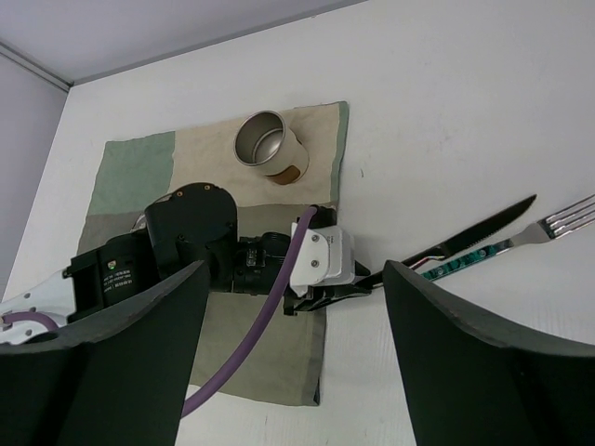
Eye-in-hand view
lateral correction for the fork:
right
